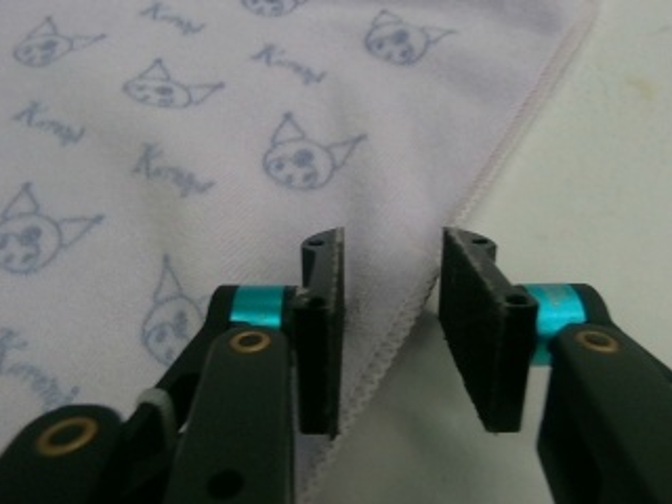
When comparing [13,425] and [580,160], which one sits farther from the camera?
[580,160]

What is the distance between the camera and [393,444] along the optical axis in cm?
9.8

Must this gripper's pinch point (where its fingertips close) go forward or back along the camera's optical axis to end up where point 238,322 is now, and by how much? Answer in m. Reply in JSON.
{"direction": "back", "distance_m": 0.037}

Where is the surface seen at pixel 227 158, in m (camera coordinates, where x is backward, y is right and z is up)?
(-0.125, -0.029, 0.026)

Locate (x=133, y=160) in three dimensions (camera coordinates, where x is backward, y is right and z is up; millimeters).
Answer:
(-127, -56, 25)

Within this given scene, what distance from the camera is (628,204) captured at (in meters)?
0.122

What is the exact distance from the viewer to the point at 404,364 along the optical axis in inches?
3.66

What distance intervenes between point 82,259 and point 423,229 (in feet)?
0.268

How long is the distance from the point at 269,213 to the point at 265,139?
2.7cm

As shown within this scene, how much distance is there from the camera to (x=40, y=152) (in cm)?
13.4

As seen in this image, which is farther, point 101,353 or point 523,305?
point 101,353

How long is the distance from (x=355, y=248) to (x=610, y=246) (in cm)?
6.7

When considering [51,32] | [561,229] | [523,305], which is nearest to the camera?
[523,305]

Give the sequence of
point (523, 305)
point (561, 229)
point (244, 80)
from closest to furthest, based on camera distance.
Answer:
point (523, 305) → point (561, 229) → point (244, 80)

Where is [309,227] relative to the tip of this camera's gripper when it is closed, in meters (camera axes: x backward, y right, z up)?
(0.000, -0.018, 0.012)

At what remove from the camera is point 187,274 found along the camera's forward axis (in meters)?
0.105

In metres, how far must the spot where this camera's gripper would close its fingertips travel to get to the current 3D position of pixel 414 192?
0.023

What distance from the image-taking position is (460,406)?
0.331 feet

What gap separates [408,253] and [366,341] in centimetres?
2.2

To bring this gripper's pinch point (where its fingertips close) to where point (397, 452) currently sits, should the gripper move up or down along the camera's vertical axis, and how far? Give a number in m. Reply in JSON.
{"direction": "down", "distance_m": 0.037}

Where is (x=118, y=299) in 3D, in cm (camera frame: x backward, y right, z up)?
(-10.4, -4.9, -1.1)

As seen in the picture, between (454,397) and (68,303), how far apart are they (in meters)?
0.090

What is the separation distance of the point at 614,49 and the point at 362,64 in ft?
0.286

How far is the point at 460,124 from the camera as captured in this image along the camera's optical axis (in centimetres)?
12.6

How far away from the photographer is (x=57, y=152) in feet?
0.437

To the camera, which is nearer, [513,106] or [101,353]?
[101,353]

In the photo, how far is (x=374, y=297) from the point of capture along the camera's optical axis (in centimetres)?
10.0
